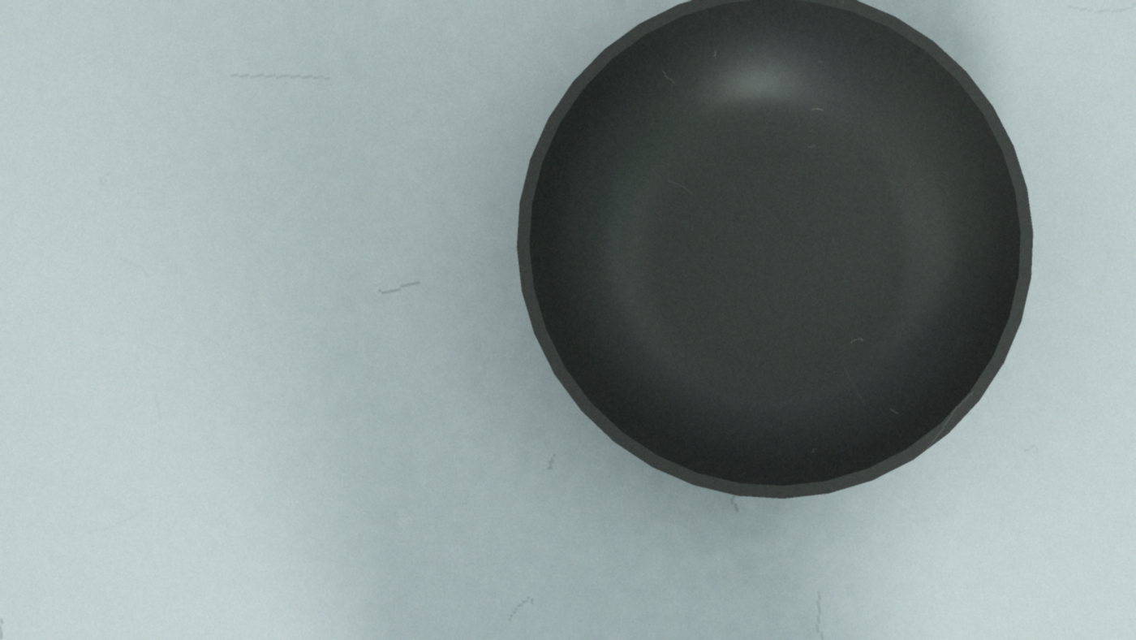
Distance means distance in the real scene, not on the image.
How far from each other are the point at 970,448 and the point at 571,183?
0.385 feet

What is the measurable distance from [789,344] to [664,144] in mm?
58

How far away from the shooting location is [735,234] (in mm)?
648

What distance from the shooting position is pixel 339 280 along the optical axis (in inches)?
25.67

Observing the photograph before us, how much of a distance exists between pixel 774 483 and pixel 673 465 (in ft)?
0.08

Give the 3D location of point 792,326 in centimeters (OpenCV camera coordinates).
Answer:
(5.5, 0.1, 64.5)

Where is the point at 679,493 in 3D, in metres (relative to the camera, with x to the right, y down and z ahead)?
(0.027, 0.042, 0.645)

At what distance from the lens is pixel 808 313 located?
646mm

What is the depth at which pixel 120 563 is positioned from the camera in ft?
2.12

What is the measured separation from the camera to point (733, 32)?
2.091ft

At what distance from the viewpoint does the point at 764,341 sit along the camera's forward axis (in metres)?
0.65

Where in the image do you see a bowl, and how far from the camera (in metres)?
(775, 244), 0.648 metres

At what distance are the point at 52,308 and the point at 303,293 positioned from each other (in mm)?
62

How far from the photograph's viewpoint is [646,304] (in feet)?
2.12

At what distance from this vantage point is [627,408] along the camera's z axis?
62.8cm
